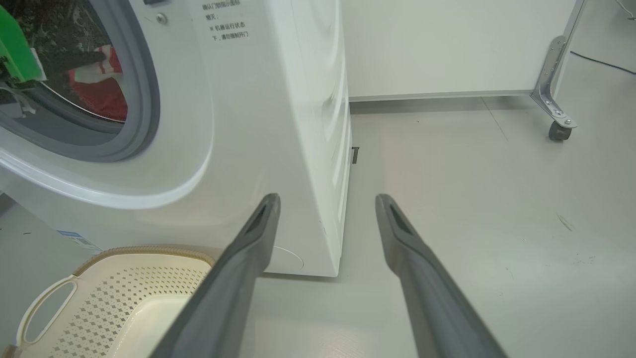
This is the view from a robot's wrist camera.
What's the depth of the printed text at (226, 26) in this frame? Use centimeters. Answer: About 16.6 centimeters.
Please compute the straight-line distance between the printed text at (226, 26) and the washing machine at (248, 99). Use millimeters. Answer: About 53 millimeters.
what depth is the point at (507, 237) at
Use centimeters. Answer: About 44.1 centimeters.
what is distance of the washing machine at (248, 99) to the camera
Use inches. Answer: About 8.0 inches.
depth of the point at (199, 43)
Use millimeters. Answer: About 176 millimeters.
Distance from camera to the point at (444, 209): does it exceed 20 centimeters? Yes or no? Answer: Yes.
